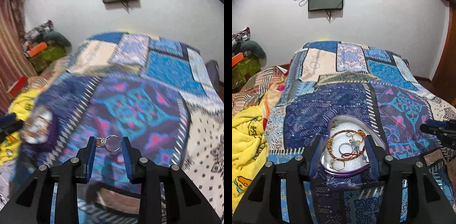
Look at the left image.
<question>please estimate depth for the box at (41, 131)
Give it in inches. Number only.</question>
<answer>6.9</answer>
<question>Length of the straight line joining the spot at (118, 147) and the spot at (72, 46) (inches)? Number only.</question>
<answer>69.9</answer>
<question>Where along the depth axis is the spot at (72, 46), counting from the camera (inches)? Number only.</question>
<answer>54.8</answer>
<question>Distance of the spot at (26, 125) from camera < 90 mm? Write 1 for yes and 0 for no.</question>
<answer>0</answer>
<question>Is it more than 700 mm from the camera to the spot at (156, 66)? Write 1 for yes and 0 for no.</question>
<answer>0</answer>
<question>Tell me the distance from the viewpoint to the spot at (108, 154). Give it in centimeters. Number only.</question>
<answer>16.5</answer>
